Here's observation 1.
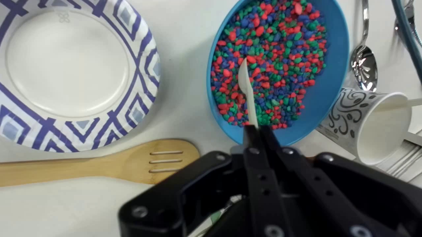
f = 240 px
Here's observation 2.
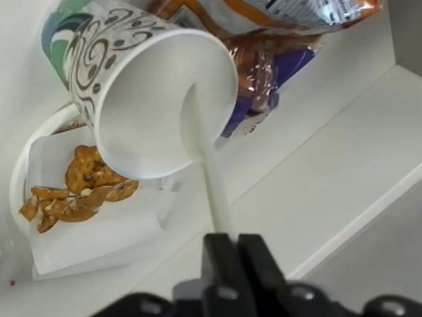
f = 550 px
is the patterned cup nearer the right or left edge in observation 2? left
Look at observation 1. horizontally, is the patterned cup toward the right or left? right
